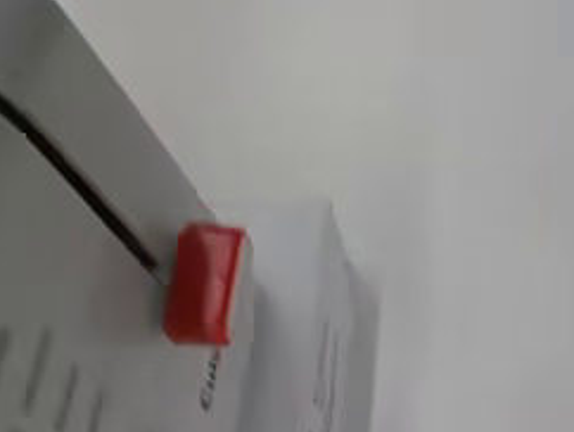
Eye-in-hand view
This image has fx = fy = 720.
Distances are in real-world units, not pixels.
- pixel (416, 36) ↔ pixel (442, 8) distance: 2.5 cm
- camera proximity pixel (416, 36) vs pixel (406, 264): pixel (406, 264)
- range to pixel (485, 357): 32.6 cm
